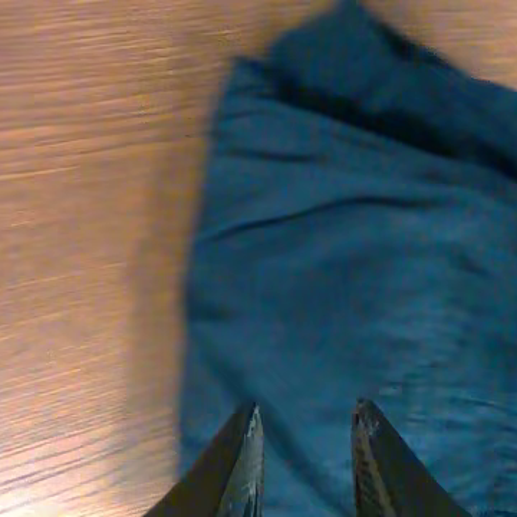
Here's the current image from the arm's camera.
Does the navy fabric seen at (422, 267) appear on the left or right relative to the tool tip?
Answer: right
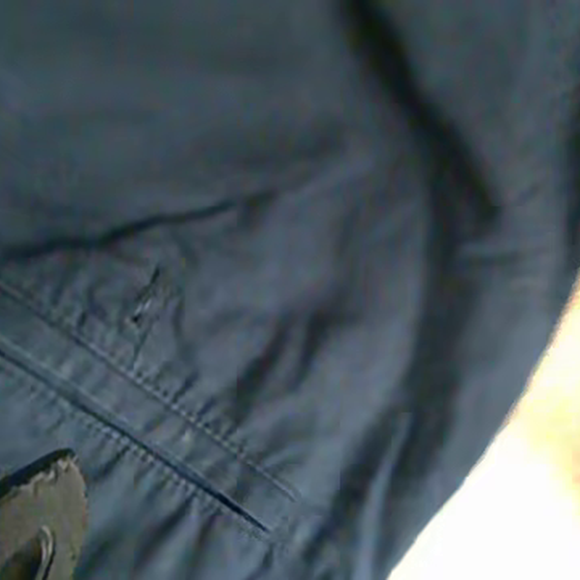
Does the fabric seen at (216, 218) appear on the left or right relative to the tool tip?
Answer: left
